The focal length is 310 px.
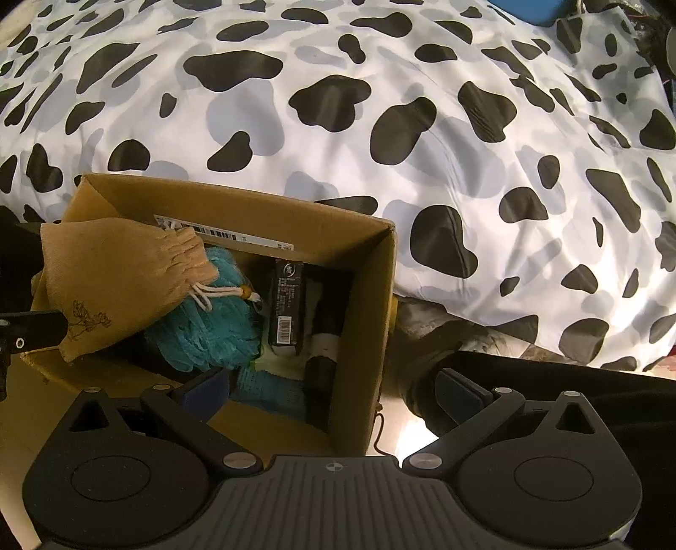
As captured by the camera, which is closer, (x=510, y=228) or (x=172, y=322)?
(x=172, y=322)

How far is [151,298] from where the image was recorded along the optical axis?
191 millimetres

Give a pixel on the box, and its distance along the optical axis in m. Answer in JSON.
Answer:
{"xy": [380, 304], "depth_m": 0.191}

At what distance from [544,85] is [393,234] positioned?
385mm

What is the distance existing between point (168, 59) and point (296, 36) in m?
0.14

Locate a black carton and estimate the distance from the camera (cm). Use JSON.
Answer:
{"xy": [287, 304], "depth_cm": 25.0}

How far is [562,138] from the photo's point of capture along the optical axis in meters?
0.26

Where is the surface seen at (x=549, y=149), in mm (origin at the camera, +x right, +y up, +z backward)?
(233, 157, -258)

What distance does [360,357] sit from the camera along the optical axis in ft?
0.67

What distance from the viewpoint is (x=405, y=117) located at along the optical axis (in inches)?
9.49

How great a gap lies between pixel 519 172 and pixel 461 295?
0.13 m

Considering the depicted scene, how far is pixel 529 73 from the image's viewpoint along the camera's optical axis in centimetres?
29.6

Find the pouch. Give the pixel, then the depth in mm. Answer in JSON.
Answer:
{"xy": [114, 275], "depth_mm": 179}

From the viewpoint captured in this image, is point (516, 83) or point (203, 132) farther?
point (516, 83)

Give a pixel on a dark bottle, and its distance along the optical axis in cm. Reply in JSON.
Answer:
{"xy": [325, 338], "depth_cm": 26.6}

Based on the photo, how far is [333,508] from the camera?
0.147 feet

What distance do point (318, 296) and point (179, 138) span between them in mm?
188

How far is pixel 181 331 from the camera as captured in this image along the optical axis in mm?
226

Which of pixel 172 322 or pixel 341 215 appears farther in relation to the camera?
pixel 172 322

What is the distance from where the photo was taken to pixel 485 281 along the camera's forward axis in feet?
0.90

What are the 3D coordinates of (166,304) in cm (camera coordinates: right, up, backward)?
(-11.5, -0.7, -19.7)
